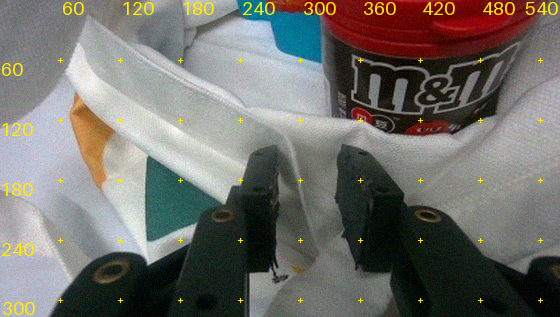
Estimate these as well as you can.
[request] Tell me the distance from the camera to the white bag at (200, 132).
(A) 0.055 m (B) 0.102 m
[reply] (B)
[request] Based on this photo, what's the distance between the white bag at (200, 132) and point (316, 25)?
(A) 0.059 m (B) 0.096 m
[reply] (B)
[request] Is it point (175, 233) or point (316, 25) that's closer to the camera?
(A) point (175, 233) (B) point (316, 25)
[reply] (A)
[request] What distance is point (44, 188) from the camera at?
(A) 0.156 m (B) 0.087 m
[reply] (A)
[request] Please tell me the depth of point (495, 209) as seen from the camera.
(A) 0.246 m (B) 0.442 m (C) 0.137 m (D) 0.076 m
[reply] (D)
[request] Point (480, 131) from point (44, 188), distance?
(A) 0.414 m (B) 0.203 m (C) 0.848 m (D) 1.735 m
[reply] (B)
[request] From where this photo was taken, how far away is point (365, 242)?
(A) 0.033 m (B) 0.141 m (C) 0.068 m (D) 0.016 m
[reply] (C)
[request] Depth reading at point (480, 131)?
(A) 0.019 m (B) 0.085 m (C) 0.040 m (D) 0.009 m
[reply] (B)
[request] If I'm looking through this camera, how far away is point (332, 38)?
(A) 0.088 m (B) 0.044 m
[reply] (A)
